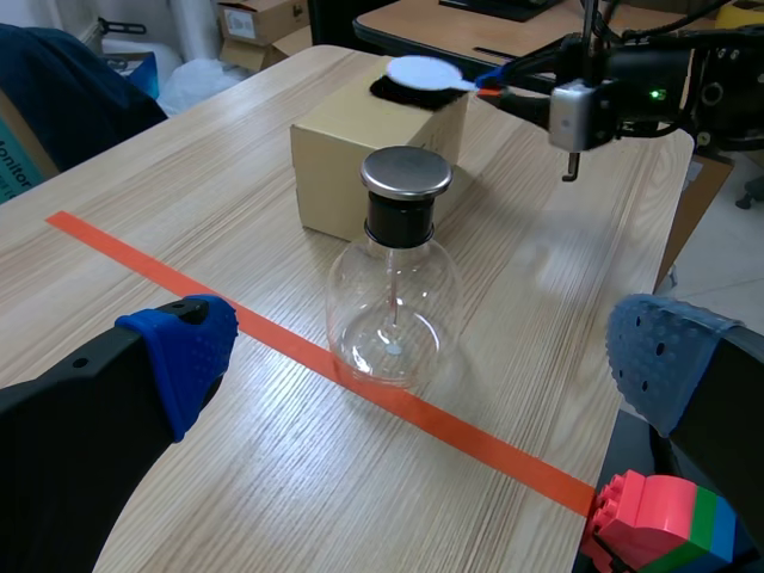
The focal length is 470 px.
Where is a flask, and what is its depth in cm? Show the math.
Position in the image: (394, 289)
Opposite edges: (332, 266), (455, 266)
Size in the image = 455 − 332 = 123 px
True size ≈ 8.0 cm
Depth = focal length × true size ÷ size in the image = 470 × 8.0 ÷ 123 = 30.6 cm
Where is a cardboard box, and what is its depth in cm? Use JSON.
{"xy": [351, 124], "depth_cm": 37.5}
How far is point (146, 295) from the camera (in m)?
0.390
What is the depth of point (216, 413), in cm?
31.8
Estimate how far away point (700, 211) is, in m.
0.781
